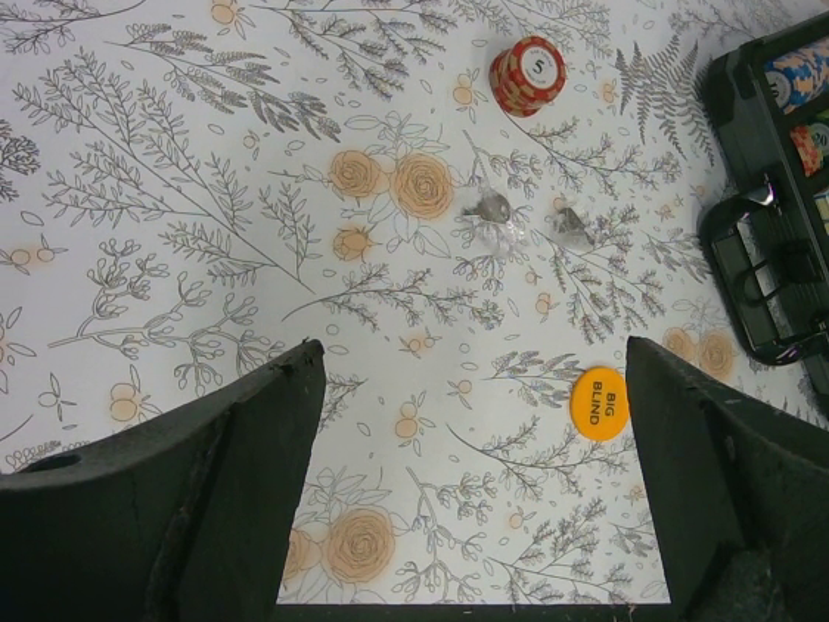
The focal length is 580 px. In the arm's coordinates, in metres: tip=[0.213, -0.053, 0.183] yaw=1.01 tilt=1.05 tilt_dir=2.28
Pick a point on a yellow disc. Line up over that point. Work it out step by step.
Yellow disc: pixel (598, 397)
Spot straight below the gripper: (324, 352)
Error right in the image: about 0.179 m
Error up in the image: about -0.031 m
Image right, in the arm's axes = (cos(yaw), sin(yaw)) = (cos(1.01), sin(1.01)) = (0.532, 0.847)
Image up, in the arm's axes = (-sin(yaw), cos(yaw)) = (-0.847, 0.532)
Move = error right * image right + error up * image up = 0.179 * (0.532, 0.847) + (-0.031) * (-0.847, 0.532) = (0.121, 0.135) m
Goal = tip + move = (0.213, -0.053) + (0.121, 0.135) = (0.334, 0.082) m
Distance to move = sqrt(0.121^2 + 0.135^2) = 0.181 m
Lined up before moving (within 0.02 m)? 0.181 >= 0.02, so no
